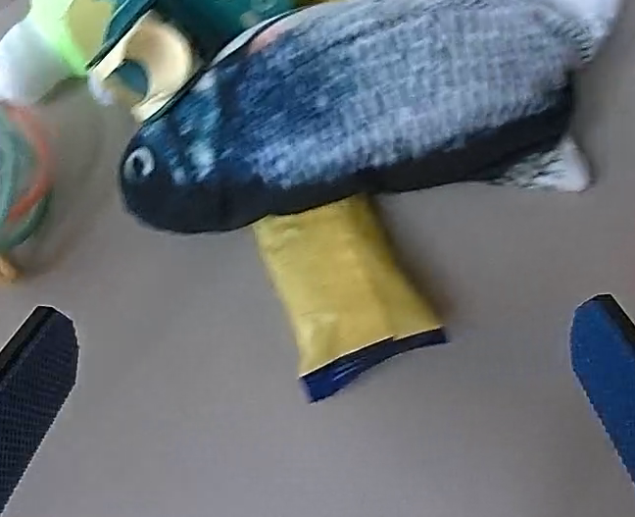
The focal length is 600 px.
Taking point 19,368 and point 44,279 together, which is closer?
point 19,368

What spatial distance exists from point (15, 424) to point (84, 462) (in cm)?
11.4

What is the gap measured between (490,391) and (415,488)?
37mm

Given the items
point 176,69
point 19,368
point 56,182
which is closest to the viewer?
point 19,368

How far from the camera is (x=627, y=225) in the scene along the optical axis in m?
0.191

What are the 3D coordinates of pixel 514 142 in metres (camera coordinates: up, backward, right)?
(0.039, -0.199, 0.069)

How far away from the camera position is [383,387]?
0.184 metres

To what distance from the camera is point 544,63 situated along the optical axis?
192mm

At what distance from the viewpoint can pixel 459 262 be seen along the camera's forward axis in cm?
19.9

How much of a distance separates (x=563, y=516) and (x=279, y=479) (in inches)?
3.31

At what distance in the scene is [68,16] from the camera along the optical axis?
0.232 m

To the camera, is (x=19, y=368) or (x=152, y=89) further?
(x=152, y=89)

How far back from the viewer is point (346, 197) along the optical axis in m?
0.211

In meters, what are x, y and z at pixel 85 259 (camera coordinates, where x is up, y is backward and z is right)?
(-0.003, -0.230, -0.093)

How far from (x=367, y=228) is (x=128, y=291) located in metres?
0.092

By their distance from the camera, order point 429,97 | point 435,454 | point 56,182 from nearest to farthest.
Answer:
point 435,454, point 429,97, point 56,182

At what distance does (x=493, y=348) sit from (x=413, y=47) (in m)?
0.102

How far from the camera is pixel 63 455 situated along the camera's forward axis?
190mm

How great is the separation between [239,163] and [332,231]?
4.0cm

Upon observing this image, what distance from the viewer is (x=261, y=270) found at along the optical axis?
21.2 centimetres

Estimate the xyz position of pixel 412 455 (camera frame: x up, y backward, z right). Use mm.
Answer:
(-59, -172, 27)

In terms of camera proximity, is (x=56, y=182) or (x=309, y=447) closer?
(x=309, y=447)

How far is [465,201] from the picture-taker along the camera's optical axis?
21.0 cm
